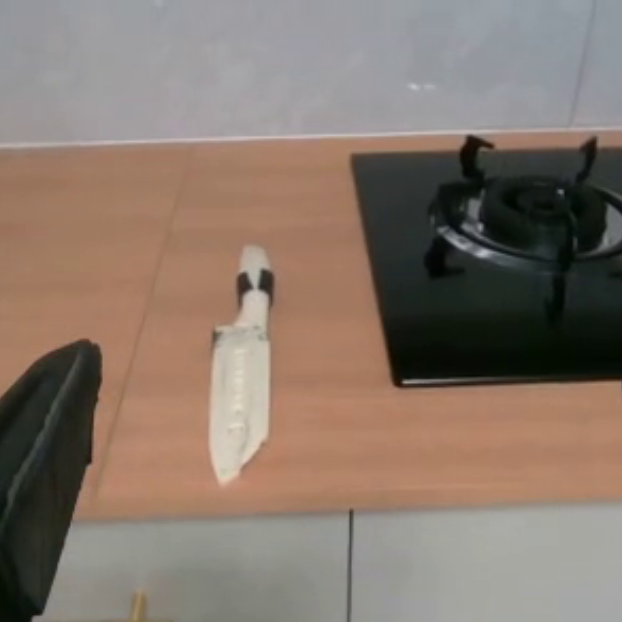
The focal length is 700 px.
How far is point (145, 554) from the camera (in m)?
0.461
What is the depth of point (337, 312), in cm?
56.4
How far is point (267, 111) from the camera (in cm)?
85.1
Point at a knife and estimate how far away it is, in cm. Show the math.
Location: (241, 386)
Endpoints: (212, 364), (270, 366)
Apparent size = √((270 - 212)² + (366 - 364)²) = 58 px
Real size ≈ 4.2 cm
Depth = focal length × real size / apparent size = 700 × 4.2 / 58 = 50.7 cm
